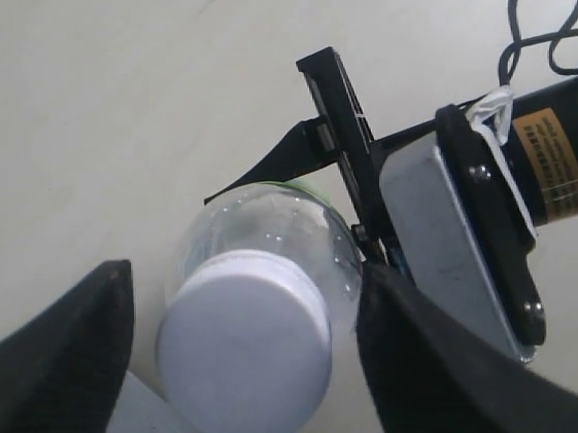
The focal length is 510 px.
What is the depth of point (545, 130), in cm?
20.2
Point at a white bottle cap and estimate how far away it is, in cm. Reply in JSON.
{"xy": [244, 341], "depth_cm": 10.5}
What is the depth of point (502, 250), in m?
0.156
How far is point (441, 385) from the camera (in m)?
0.077
